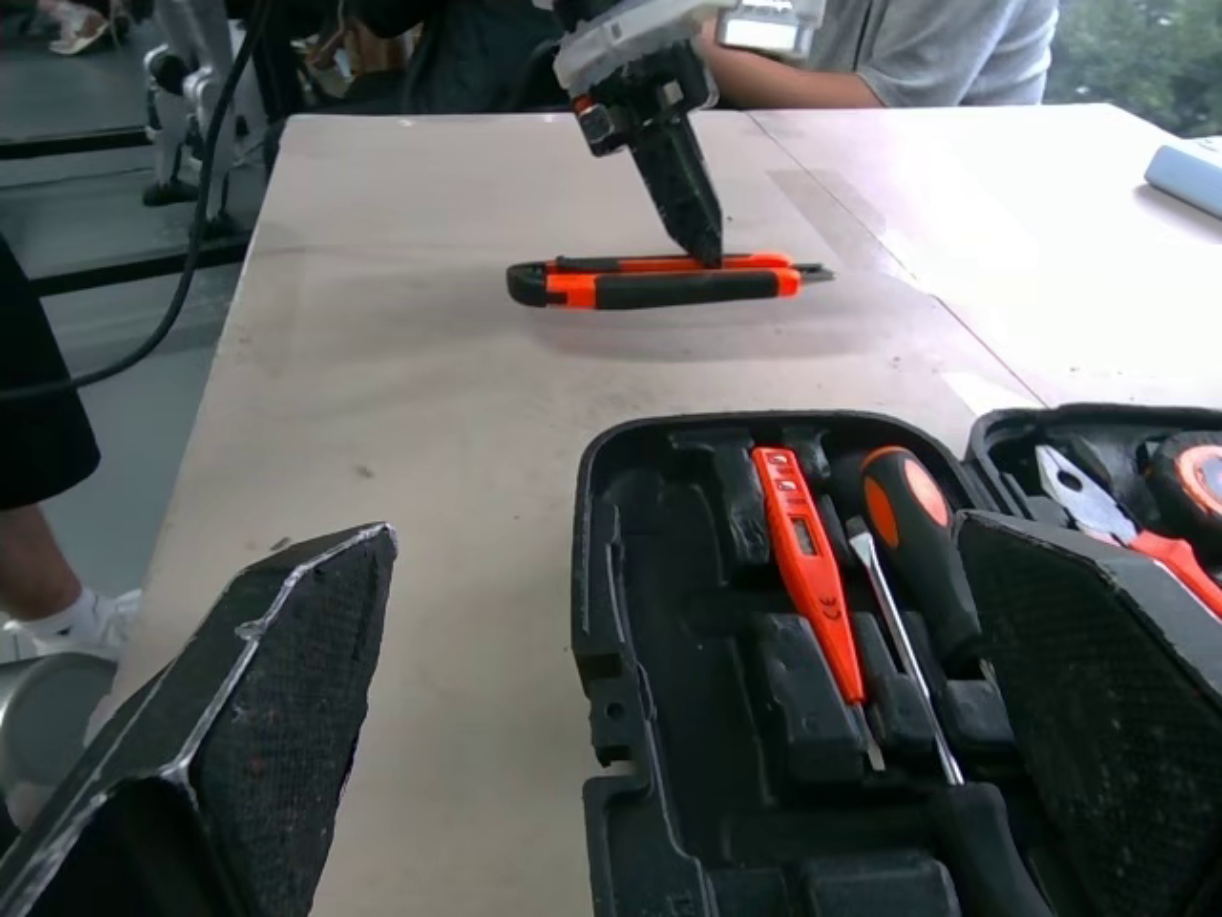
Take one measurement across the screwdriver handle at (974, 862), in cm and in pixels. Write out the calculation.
True span: about 1.6 cm
Opposite edges: (951, 872), (1014, 845)
Apparent span = sqrt((1014 - 951)^2 + (872 - 845)^2) = 69 px
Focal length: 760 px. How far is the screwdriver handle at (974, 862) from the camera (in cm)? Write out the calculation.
Depth = focal length * true span / apparent span = 760 * 1.6 / 69 = 17.6 cm
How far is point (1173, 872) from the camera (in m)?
0.062
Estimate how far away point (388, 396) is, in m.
0.326
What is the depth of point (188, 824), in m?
0.057
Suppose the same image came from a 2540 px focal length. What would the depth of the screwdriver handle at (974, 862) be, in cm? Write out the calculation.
Depth = focal length * true span / apparent span = 2540 * 1.6 / 69 = 58.9 cm
